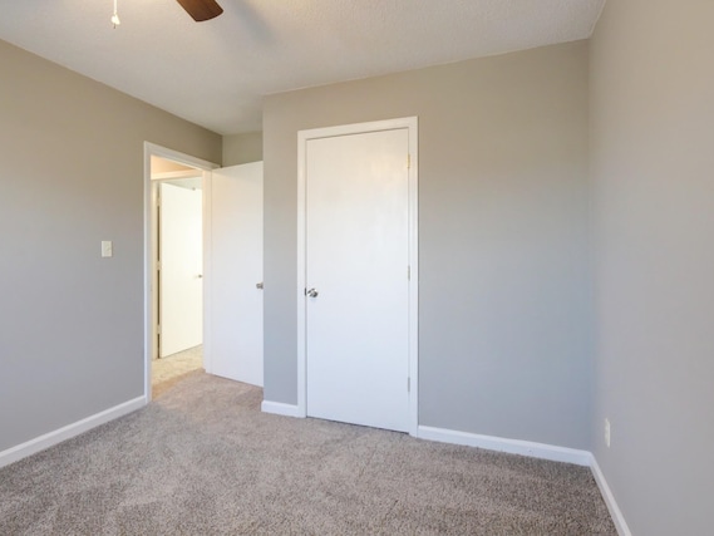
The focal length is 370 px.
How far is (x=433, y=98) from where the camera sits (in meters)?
2.37

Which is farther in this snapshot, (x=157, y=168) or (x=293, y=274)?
(x=157, y=168)

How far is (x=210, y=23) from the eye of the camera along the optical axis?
6.40 ft

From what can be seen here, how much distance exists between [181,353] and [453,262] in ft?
12.0

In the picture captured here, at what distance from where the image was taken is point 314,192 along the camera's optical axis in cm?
269

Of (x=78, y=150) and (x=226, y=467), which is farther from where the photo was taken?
(x=78, y=150)

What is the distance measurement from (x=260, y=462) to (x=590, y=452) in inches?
73.9

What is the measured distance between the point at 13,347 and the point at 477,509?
8.83 feet

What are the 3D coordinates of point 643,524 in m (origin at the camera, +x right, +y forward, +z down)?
(1.04, 1.33, 0.93)

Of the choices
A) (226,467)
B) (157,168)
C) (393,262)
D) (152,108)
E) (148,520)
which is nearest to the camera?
(148,520)

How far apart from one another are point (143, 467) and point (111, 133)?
89.6 inches

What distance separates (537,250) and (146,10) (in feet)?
7.93

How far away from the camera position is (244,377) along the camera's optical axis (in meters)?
3.58

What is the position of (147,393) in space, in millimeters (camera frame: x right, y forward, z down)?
(-1684, 3042, 1011)

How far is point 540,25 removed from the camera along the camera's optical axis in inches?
76.0

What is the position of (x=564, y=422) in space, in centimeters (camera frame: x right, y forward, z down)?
(121, 213, 90)

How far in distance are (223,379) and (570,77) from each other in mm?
3663

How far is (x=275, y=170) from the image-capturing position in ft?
9.20

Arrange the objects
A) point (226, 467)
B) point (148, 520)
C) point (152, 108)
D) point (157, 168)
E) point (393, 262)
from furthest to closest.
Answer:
point (157, 168)
point (152, 108)
point (393, 262)
point (226, 467)
point (148, 520)

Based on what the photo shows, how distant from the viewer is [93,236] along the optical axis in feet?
8.72

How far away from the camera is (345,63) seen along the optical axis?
2.35 meters

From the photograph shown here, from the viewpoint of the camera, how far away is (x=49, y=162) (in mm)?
2386
